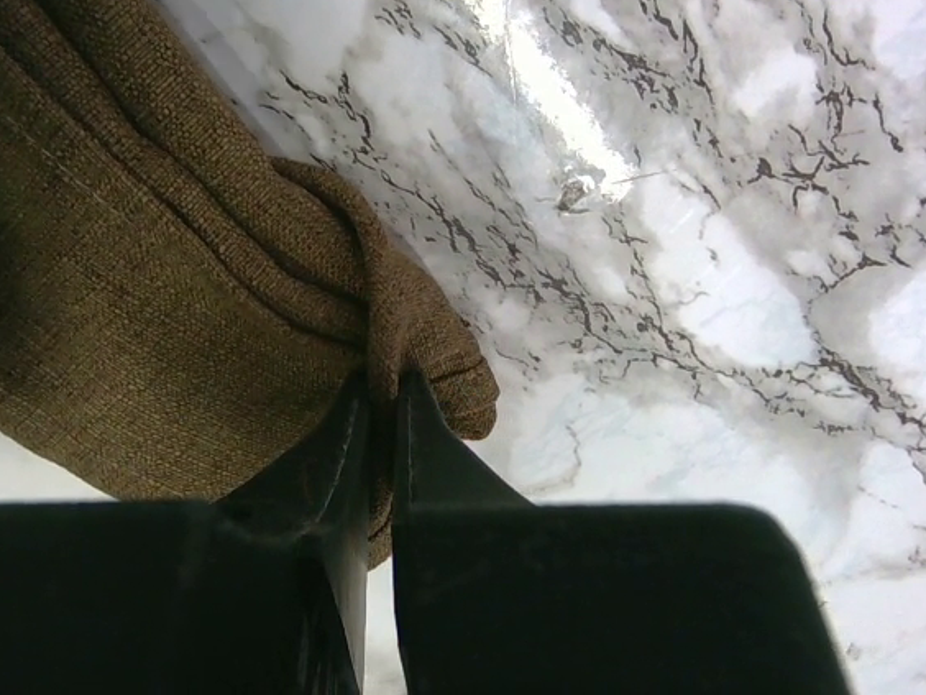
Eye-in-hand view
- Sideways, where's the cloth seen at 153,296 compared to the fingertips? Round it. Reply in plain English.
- With respect to the gripper tips, the lateral displacement of the cloth seen at 153,296 is 5 centimeters left.
